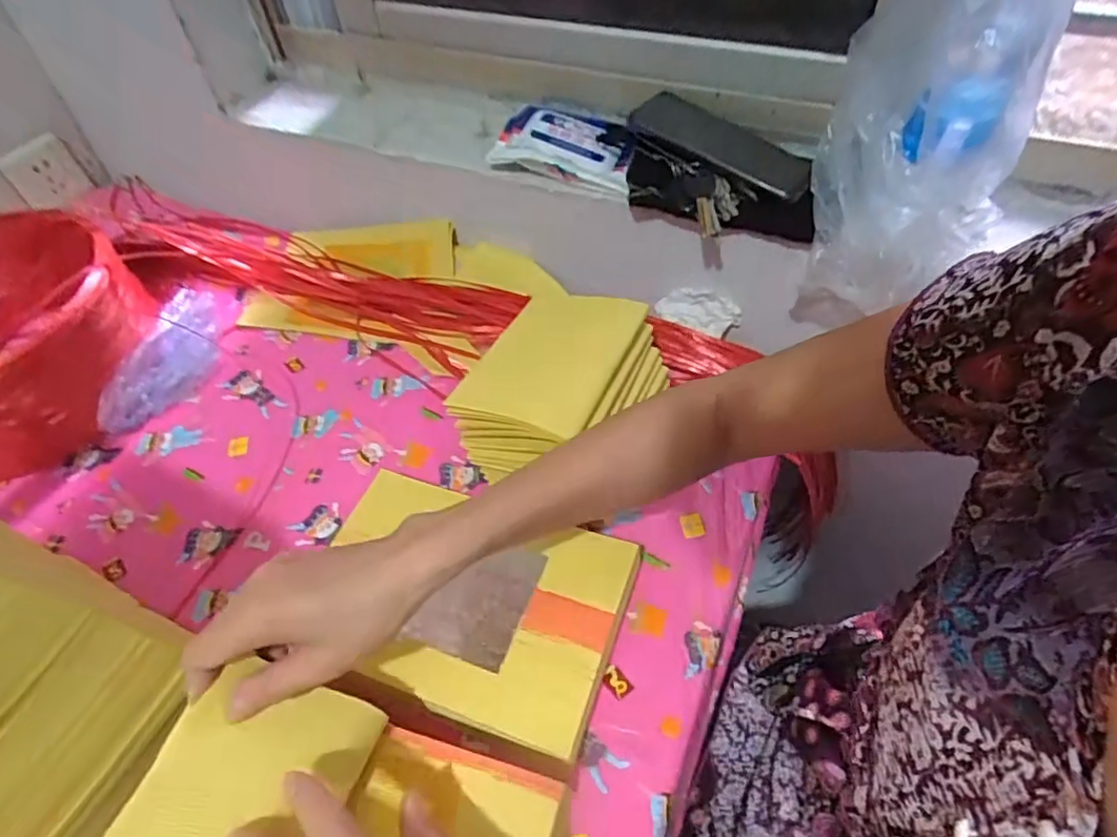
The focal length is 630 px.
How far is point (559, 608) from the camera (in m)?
0.454
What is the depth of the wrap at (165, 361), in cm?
66.6
